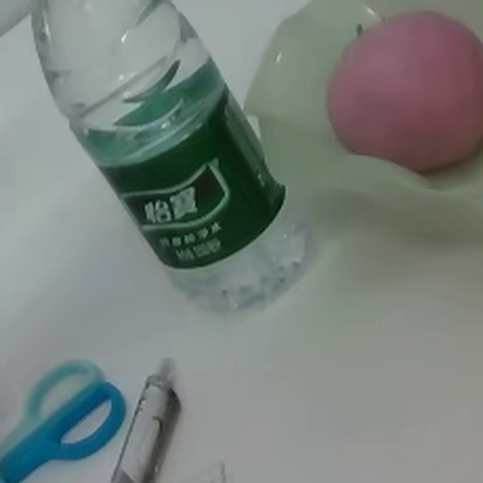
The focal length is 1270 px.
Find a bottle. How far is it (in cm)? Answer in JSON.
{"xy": [152, 122], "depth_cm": 46.3}
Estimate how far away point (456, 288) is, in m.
0.455
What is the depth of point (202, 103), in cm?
46.8
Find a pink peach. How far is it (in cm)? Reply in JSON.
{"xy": [418, 91], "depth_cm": 48.1}
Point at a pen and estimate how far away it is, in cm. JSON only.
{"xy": [139, 442], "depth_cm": 45.8}
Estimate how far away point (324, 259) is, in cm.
50.8
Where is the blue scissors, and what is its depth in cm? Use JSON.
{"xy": [1, 467], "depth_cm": 49.2}
